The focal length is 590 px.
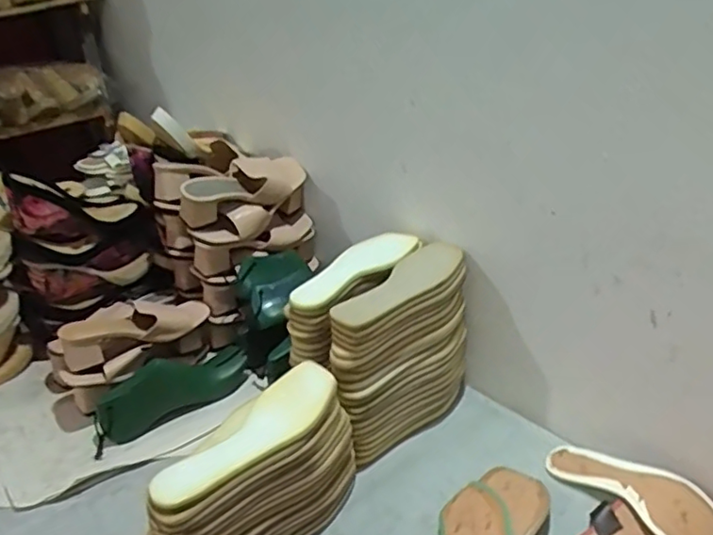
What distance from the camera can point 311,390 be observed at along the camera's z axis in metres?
0.708

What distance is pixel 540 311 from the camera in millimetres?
803

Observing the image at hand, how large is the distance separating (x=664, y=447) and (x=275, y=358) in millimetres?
557

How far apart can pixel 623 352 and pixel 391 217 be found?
394 mm

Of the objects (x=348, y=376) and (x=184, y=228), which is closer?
(x=348, y=376)

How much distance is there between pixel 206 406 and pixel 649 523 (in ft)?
2.101

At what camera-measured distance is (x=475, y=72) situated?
662 millimetres

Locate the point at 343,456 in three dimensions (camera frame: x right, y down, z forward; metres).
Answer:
(-0.016, 0.235, 0.739)

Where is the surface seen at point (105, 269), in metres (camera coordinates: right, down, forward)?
(-0.461, 0.004, 1.088)

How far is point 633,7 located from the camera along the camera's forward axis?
1.900 ft

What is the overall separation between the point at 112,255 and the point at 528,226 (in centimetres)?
74.4

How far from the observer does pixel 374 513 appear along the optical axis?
0.758 metres

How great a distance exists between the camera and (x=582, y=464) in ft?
2.534

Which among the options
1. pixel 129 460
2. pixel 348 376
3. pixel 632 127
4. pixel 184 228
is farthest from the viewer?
pixel 184 228

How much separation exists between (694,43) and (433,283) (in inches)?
15.69

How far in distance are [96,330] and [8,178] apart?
0.968 feet

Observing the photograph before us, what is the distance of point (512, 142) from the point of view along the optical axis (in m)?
0.704

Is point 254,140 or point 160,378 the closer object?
point 160,378

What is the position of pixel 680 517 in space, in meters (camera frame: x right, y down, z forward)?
(0.369, 0.285, 0.677)

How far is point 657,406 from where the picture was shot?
71.0 centimetres

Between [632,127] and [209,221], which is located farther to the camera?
[209,221]

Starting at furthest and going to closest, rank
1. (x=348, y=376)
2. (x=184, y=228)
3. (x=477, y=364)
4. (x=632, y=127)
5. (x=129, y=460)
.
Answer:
(x=184, y=228) → (x=477, y=364) → (x=129, y=460) → (x=348, y=376) → (x=632, y=127)

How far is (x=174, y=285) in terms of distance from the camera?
3.832 feet
